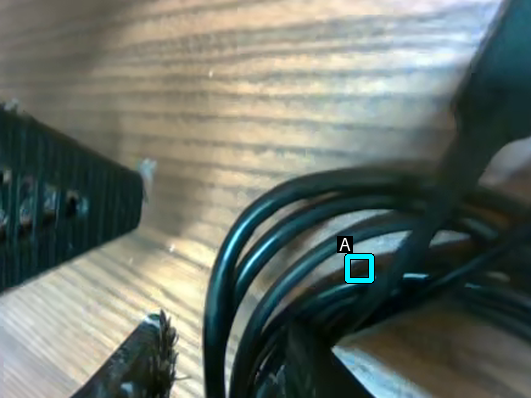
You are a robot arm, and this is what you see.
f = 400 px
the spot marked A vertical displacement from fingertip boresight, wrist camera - up by 1.0cm
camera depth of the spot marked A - 10.3cm
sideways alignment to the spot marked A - right by 3.3cm
